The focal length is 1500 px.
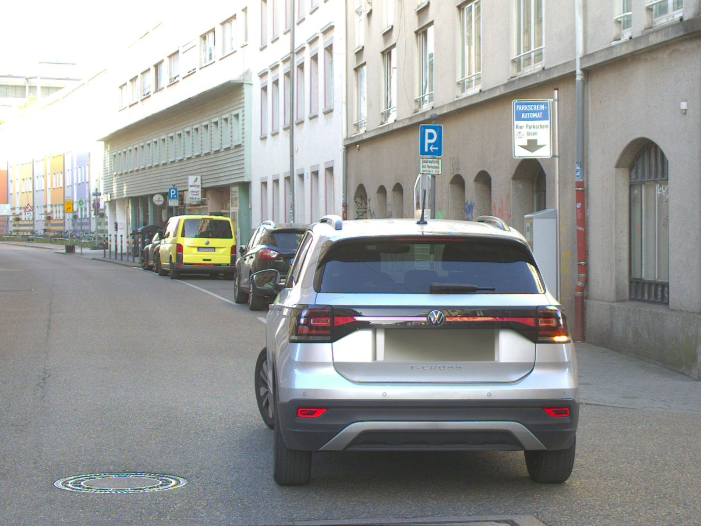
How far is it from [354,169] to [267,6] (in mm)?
15583

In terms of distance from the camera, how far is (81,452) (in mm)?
10217

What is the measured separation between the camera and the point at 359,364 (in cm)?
799

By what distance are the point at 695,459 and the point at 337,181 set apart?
29913 mm

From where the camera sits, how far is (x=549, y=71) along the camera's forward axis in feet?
69.7

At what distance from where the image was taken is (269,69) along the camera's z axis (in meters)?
51.3

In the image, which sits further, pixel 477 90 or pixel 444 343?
pixel 477 90

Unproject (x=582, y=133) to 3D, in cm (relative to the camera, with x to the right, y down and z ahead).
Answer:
(302, -167, 1949)

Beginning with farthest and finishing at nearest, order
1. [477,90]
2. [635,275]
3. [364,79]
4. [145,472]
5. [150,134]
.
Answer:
[150,134] → [364,79] → [477,90] → [635,275] → [145,472]

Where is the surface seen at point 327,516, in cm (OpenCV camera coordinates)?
(-12, 133, 796)

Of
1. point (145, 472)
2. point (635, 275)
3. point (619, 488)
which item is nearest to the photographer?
point (619, 488)

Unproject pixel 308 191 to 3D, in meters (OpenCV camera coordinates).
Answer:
(-1.22, -2.07, 43.87)

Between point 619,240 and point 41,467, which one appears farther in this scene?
point 619,240

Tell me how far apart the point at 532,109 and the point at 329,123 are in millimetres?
21553

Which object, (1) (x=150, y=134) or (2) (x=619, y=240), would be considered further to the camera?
(1) (x=150, y=134)

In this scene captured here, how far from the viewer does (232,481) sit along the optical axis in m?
8.99

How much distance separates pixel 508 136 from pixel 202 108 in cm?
3996

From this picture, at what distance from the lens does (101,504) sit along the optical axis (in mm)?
8238

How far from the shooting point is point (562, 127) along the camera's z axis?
1924 centimetres

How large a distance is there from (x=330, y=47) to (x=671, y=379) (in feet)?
85.9

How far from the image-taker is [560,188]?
20.1 metres

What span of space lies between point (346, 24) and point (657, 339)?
22.4m

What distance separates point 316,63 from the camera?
4266 cm
